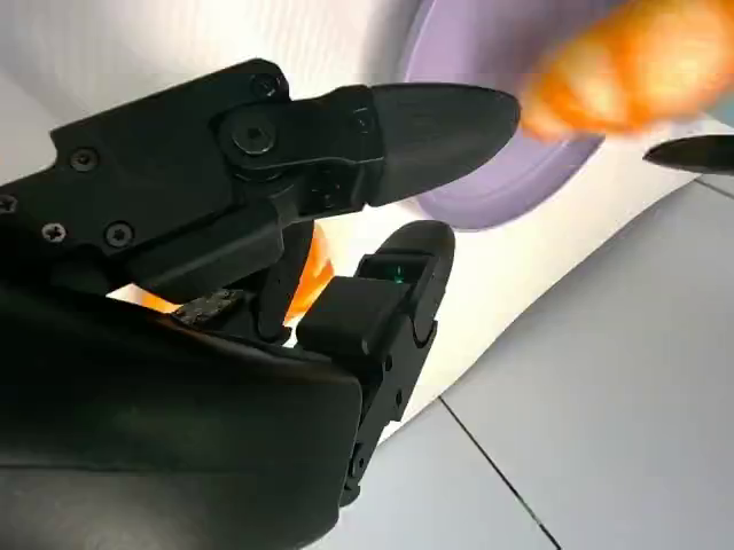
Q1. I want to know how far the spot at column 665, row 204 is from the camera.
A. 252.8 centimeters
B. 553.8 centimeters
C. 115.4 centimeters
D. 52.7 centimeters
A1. D

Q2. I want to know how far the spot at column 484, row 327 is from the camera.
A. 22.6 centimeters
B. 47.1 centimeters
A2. B

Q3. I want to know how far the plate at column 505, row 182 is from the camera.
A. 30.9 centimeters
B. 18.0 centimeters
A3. A

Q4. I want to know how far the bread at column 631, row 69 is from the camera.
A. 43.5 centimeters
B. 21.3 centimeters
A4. B

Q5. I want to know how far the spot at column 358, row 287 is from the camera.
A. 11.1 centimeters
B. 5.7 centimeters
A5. A

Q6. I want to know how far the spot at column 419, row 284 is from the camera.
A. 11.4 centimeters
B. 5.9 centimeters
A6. A

